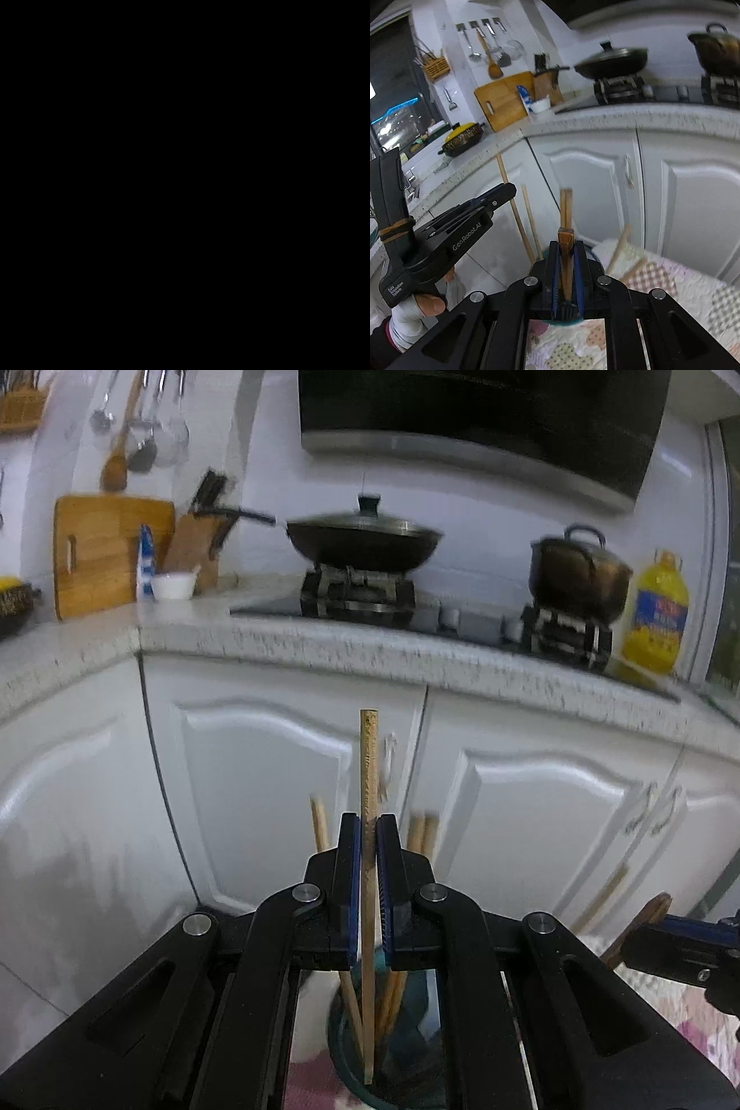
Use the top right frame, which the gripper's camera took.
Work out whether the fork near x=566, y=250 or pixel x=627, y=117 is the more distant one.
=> pixel x=627, y=117
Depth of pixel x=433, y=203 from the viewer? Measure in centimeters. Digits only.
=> 45.5
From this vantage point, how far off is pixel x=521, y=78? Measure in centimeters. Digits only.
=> 89.5
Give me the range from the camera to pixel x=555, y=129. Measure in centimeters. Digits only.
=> 52.8
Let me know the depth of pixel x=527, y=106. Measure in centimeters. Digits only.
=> 89.9
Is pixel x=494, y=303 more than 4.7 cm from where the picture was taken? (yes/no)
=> Yes.
